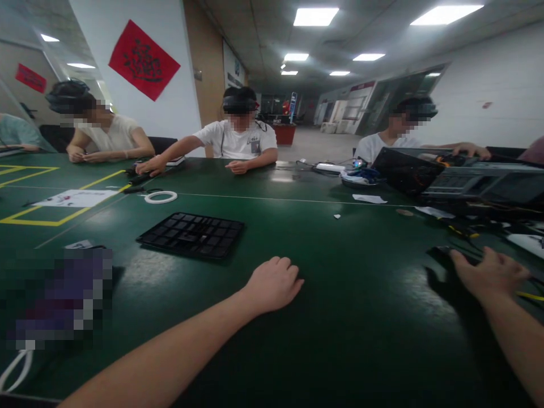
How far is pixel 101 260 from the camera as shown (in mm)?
312

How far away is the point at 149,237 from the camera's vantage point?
412 millimetres

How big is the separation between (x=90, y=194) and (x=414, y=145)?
2.047 meters

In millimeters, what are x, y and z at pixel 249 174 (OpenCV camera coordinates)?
(-126, -212, 951)

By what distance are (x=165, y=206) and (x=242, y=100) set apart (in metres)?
0.822

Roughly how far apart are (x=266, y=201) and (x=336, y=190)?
36.2 centimetres

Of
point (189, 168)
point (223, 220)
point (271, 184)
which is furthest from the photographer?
point (189, 168)

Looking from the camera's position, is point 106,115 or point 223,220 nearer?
point 223,220

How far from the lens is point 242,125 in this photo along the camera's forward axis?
1.142m

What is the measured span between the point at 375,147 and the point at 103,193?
1.796m

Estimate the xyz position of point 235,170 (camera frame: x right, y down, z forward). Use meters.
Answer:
(-0.187, -0.218, 0.850)

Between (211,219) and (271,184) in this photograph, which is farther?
(271,184)

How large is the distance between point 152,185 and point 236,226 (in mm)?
514

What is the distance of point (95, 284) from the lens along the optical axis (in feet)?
0.985

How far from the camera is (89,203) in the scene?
21.74 inches

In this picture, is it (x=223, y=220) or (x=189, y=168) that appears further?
(x=189, y=168)

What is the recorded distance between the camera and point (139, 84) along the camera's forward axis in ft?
7.457

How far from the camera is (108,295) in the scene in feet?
1.058

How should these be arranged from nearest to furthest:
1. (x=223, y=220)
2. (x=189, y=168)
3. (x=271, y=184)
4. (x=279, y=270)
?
1. (x=279, y=270)
2. (x=223, y=220)
3. (x=271, y=184)
4. (x=189, y=168)

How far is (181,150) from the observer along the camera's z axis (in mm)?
911

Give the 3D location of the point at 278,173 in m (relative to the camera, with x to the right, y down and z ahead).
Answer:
(0.029, -0.217, 0.971)

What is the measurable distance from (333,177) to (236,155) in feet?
2.166

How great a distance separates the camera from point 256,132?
1.168m
